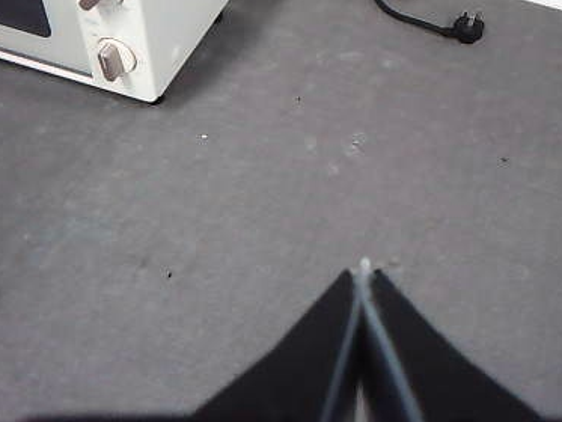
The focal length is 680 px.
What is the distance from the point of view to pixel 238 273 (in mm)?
589

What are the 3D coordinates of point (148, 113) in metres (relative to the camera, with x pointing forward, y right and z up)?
(0.687, -0.130, 0.097)

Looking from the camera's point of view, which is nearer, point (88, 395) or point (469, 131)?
point (88, 395)

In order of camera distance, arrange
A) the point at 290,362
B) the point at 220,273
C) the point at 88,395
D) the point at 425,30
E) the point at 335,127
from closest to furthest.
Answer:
the point at 290,362, the point at 88,395, the point at 220,273, the point at 335,127, the point at 425,30

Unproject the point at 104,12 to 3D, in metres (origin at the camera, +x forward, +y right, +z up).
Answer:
(0.585, -0.148, 0.168)

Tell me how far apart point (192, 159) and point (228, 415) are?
0.586m

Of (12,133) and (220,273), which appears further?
(12,133)

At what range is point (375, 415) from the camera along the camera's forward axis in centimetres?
11.0

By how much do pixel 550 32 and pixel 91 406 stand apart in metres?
0.652

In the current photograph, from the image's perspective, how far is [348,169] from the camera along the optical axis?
0.659 metres

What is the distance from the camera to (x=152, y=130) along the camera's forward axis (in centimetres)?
67.5

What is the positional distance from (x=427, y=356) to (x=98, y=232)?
54.1cm

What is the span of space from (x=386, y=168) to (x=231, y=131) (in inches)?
6.23

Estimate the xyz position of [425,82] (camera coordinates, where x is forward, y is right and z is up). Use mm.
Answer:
(736, 160, 143)

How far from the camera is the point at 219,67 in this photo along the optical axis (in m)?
0.733

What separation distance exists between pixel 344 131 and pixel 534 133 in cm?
20.6

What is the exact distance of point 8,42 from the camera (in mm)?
673

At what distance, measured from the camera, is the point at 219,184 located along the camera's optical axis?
0.641m

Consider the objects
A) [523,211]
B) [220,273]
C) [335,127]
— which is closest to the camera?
[220,273]

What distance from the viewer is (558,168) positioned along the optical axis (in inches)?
26.41

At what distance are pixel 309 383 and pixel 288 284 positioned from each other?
0.499 metres

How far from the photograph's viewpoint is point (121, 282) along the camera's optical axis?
581 millimetres
